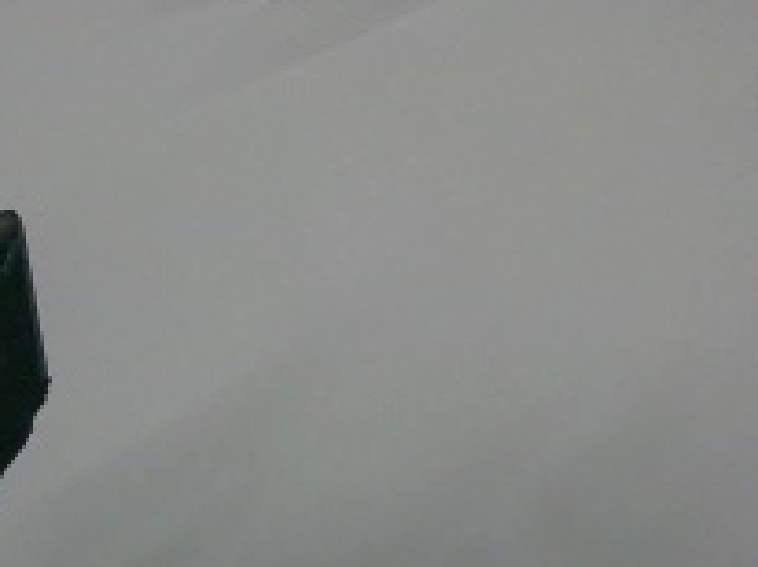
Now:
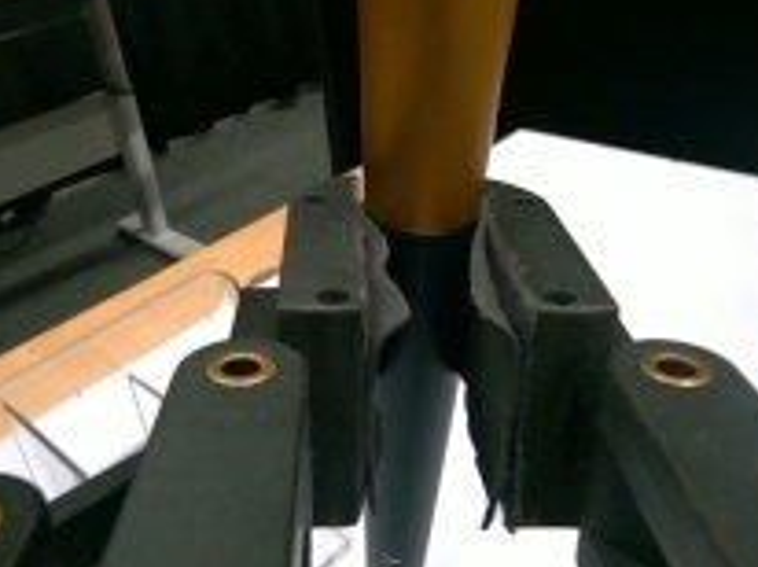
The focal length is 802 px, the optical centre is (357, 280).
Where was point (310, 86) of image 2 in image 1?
out of view
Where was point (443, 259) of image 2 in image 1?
moved
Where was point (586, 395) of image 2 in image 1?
on the gripper
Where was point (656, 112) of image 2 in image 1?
out of view
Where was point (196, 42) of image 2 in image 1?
out of view
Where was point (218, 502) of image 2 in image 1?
on the gripper
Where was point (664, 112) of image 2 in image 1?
out of view
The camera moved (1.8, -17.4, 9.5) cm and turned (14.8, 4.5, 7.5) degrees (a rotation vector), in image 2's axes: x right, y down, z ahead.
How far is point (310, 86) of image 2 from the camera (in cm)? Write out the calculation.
Same point in image 1: out of view, so can't triangulate
Estimated depth: about 279.8 cm
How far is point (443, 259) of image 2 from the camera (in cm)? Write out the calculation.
Same point in image 1: it moved, so can't triangulate
Estimated depth: about 10.6 cm
